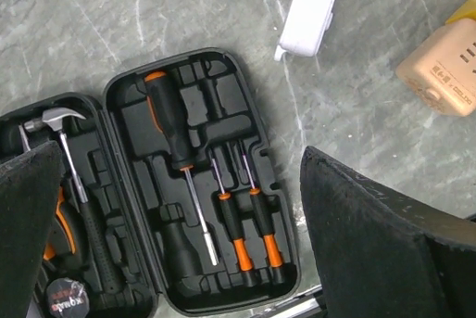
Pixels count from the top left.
Prompt: If the gripper were to line up with the black tool case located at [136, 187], would it shift left or right?
Response: left

Prompt: how far ahead of the gripper tips is the black tool case along its axis
[metres]
Response: around 0.110 m

